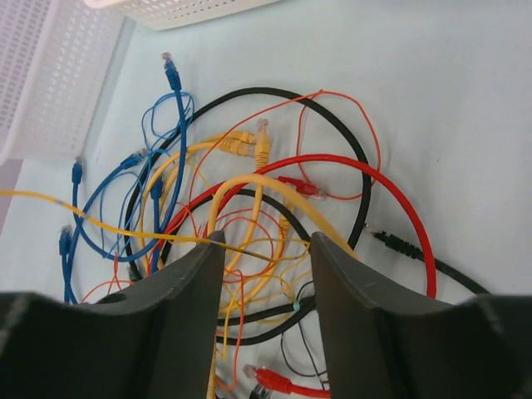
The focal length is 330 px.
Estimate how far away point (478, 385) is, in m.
0.036
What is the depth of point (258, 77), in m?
0.332
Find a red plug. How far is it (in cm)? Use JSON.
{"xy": [311, 189], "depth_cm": 26.7}
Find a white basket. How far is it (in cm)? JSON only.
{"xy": [58, 43], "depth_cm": 40.3}
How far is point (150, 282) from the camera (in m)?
0.088
